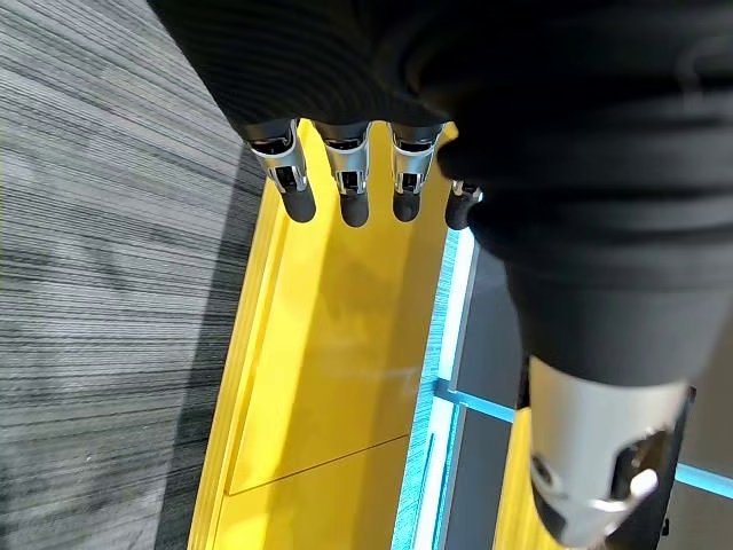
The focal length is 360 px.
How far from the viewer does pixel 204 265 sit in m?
0.586

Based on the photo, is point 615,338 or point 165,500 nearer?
point 615,338

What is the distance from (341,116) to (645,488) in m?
0.103

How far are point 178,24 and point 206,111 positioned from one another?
23.86 inches

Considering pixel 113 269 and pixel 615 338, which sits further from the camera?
pixel 113 269

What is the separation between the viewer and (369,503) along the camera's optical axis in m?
0.660

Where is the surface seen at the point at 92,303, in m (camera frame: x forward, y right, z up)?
(0.471, -0.367, -0.008)

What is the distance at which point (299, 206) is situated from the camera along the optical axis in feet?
0.552

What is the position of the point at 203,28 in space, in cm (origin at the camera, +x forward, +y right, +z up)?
(6.7, -3.2, 5.0)

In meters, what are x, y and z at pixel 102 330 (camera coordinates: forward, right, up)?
(0.482, -0.362, -0.045)

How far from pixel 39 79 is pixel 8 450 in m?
0.434

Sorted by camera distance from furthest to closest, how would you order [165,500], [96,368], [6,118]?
[165,500], [96,368], [6,118]

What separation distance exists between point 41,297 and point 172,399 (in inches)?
8.74

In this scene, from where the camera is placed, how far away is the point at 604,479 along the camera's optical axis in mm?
66

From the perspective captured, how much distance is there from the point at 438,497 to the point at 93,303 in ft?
3.345

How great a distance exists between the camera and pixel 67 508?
46.2cm

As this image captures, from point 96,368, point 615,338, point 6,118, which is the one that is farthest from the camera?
point 96,368

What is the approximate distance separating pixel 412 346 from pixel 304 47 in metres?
0.678

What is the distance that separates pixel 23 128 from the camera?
40.7cm

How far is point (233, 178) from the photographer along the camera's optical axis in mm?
615

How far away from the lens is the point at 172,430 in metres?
0.564

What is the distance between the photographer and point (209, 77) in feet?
0.269

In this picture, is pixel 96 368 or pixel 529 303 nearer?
pixel 529 303
